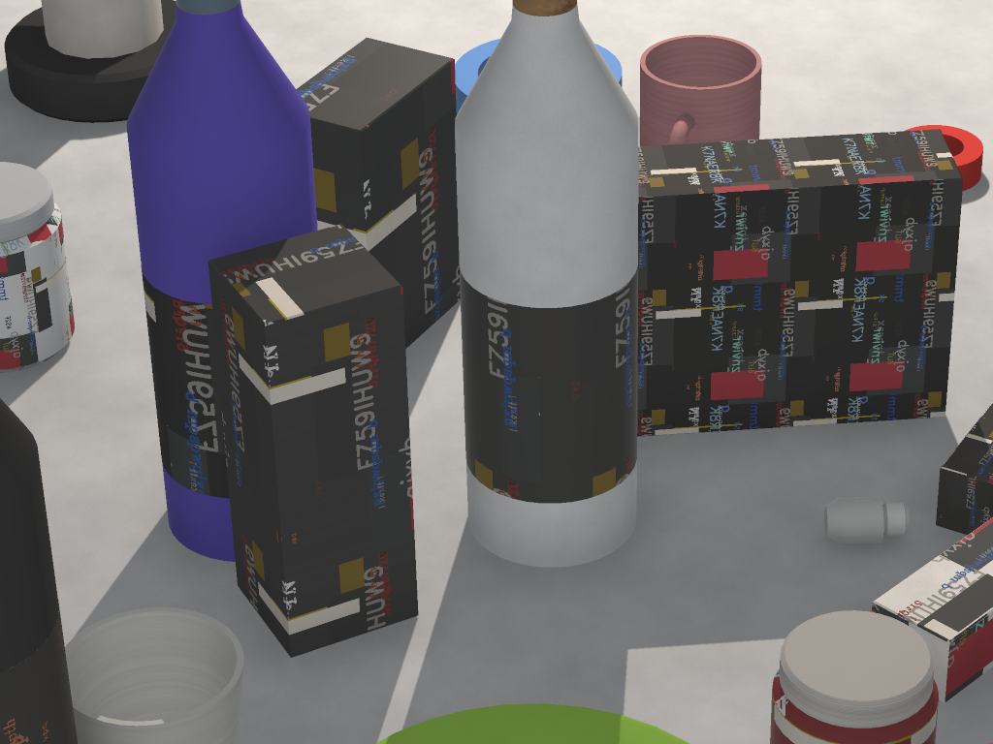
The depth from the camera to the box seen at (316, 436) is 4.3 ft.
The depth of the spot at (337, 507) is 4.4 ft.
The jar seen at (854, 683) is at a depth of 3.9 ft.
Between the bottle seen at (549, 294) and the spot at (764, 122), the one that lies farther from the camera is the spot at (764, 122).
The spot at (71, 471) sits 5.0 ft from the camera.
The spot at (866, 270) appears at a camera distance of 4.9 ft.
